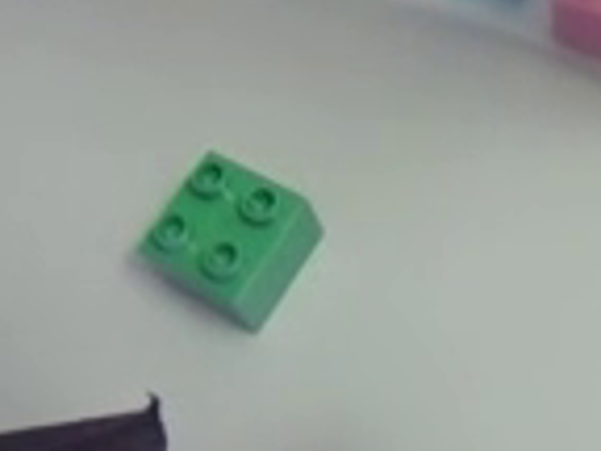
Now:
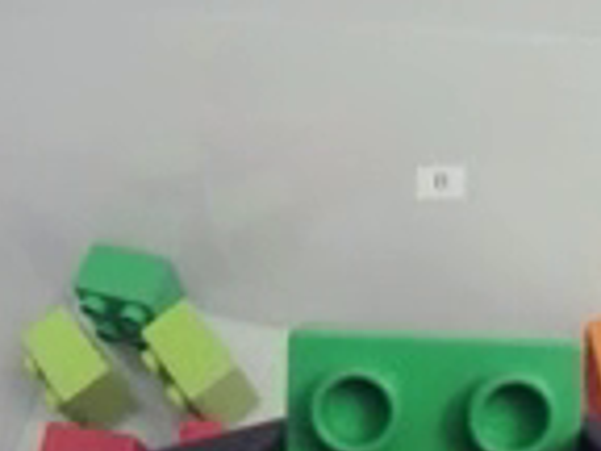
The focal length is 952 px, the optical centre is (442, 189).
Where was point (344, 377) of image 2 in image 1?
moved
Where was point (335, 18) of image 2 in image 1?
out of view
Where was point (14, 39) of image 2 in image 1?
out of view
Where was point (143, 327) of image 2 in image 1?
out of view
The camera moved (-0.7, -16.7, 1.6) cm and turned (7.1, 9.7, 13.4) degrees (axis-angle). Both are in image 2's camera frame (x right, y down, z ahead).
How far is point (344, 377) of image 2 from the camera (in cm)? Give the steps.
Match in image 1: it moved, so can't triangulate
Estimated depth ≈ 9.9 cm
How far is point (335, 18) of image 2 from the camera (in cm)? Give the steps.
Match in image 1: out of view, so can't triangulate
Estimated depth ≈ 21.9 cm
